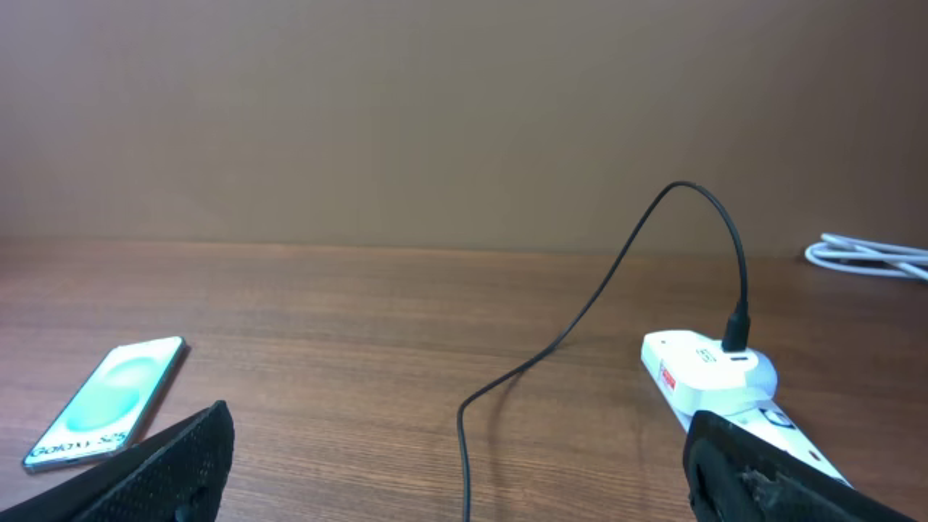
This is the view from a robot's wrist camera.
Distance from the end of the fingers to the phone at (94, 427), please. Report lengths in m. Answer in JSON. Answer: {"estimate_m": 0.389}
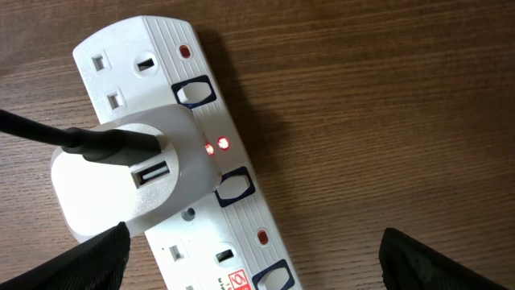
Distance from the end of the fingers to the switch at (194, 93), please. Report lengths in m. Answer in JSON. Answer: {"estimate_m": 0.083}
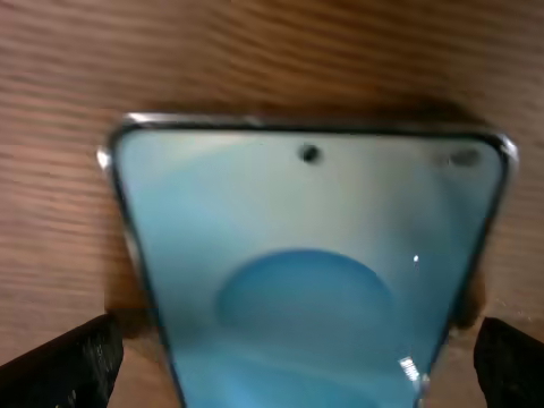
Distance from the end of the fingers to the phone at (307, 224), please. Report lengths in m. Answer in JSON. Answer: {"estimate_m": 0.036}
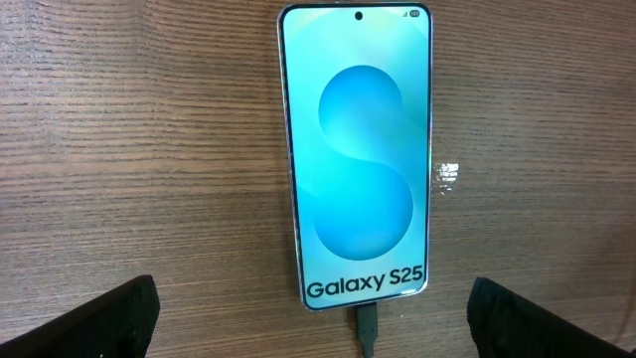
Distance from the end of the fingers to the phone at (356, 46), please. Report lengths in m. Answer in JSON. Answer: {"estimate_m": 0.105}
